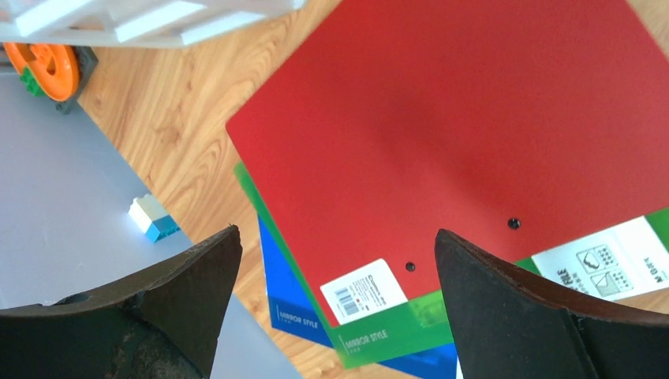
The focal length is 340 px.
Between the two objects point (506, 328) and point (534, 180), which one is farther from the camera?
point (534, 180)

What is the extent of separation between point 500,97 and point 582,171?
6.8cm

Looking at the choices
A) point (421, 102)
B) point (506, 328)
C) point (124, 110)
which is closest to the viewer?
point (506, 328)

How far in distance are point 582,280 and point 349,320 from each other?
19.1cm

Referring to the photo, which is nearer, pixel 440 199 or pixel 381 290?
pixel 440 199

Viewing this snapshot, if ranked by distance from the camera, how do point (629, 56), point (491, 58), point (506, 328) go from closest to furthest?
1. point (506, 328)
2. point (629, 56)
3. point (491, 58)

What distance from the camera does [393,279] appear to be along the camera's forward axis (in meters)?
0.289

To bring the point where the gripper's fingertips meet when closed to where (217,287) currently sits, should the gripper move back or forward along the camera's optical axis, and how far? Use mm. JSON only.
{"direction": "back", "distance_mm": 31}

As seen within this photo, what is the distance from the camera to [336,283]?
32.0cm

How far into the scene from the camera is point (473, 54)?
0.224 m

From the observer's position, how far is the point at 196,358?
0.101m

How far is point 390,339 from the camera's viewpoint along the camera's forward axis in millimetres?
326

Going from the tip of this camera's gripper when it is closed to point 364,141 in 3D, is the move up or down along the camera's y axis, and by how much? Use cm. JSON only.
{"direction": "up", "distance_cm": 5.9}

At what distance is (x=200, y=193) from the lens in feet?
1.375

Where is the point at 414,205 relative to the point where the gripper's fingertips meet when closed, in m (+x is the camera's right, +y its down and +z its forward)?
(0.059, -0.008, 0.117)

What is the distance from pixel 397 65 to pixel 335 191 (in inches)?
4.50

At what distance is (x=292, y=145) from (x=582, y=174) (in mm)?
223

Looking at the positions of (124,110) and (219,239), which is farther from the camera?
(124,110)

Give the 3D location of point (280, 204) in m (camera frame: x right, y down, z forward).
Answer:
(-0.059, 0.012, 0.335)

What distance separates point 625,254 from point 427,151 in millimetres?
144

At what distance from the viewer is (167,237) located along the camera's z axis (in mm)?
492

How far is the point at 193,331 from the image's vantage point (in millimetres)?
99

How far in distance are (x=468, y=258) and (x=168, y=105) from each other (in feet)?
1.293

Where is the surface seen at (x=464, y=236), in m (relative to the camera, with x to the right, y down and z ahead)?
(0.091, 0.032, 0.252)

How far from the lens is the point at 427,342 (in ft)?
1.012

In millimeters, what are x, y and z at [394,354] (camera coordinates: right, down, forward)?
(52, 157, 328)

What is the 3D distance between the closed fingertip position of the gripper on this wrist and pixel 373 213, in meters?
0.139
